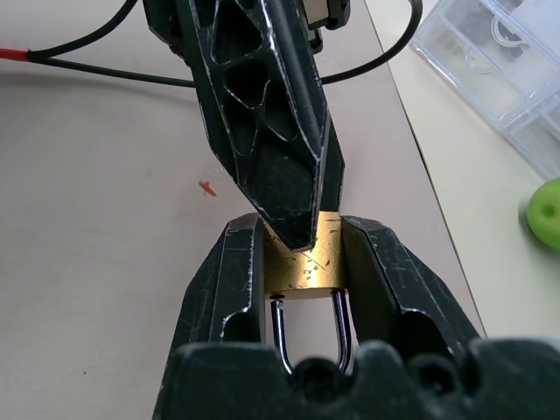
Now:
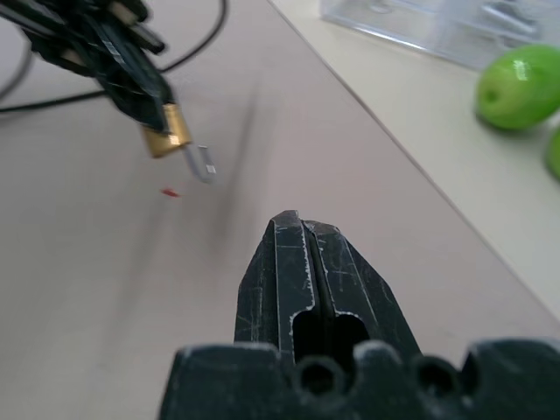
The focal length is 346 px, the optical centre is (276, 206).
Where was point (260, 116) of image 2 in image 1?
hidden
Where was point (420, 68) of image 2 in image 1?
[484, 142]
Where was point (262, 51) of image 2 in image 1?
[342, 56]
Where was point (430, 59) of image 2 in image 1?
[495, 135]
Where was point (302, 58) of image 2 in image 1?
[378, 81]
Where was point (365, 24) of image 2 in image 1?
[450, 71]
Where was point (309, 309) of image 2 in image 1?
on the gripper
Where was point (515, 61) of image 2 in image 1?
out of view
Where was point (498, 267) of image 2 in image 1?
hidden
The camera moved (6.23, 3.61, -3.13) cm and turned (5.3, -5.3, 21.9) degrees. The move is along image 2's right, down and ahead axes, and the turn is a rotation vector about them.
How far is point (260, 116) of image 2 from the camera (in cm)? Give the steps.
Same point in image 1: hidden, so can't triangulate
Depth: about 34.1 cm
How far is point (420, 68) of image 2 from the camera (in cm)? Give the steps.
Same point in image 1: (484, 142)
Lens distortion: small
Without the rotation = (484, 142) rotated by (-5.3, 5.3, -21.9) degrees = (489, 90)
Shift in x = 489 - 420 = 69 px
Pixels from centre = 489 - 276 = 213 px
Depth = (focal length * move right - pixels from centre * move ahead) / shift = (346 * 6.23 - 213 * (-3.13)) / 69 = (2155.58 - (-666.69)) / 69 = 2822.27 / 69 = 40.9 cm
